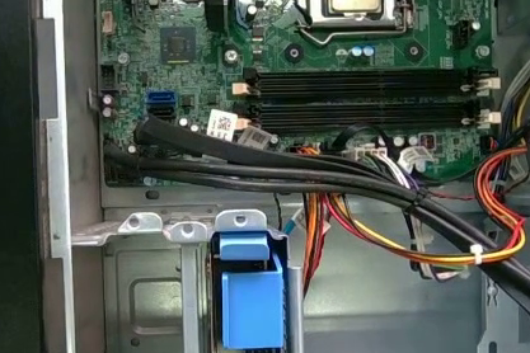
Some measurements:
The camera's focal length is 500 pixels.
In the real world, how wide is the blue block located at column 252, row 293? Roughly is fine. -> About 2 centimetres.
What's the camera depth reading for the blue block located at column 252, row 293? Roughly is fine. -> About 17 centimetres.
